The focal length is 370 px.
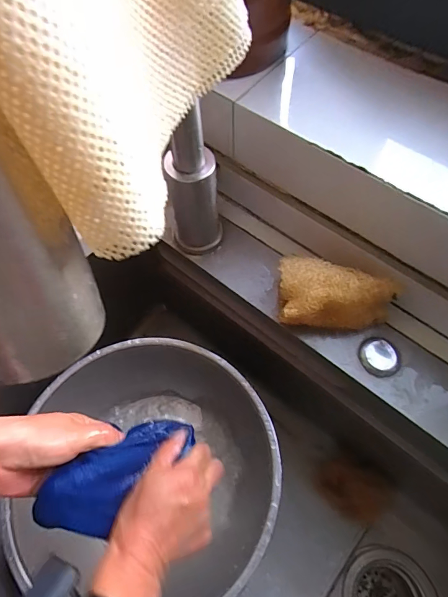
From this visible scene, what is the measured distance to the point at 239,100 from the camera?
0.356m

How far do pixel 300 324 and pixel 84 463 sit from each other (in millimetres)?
230

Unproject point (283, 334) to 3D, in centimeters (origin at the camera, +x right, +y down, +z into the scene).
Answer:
(6.1, 3.7, 38.2)

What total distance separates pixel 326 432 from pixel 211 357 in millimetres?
203

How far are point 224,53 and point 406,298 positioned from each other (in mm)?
309

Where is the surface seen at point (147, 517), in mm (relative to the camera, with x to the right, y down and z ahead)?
(-64, 185, 315)

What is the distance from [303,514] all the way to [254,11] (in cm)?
54.9

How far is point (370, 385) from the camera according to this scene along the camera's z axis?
346 mm

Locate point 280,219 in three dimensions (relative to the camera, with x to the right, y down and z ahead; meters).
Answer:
(0.063, -0.088, 0.419)

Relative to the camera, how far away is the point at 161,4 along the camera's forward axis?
0.125 meters

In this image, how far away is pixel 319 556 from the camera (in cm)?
46.1

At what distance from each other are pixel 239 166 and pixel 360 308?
20.0 cm

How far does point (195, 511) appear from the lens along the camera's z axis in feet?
1.093

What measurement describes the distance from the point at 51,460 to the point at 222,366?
20.9cm

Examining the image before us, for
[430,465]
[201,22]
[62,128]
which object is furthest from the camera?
[430,465]

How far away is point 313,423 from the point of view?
0.528 metres

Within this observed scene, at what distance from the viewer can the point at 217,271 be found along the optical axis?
0.408 meters

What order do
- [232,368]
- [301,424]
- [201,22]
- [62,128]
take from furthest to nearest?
[301,424], [232,368], [201,22], [62,128]

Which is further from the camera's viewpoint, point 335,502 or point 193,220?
point 335,502

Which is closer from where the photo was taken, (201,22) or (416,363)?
(201,22)

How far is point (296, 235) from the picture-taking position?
41.4 cm

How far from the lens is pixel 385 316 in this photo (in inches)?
14.28

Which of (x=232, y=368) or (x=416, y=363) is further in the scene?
(x=232, y=368)
